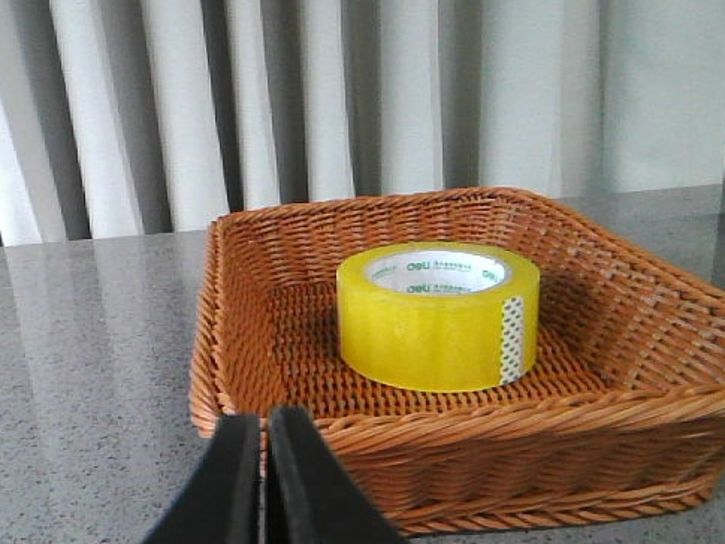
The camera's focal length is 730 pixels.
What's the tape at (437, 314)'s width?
10.8 cm.
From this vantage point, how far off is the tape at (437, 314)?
37.4 cm.
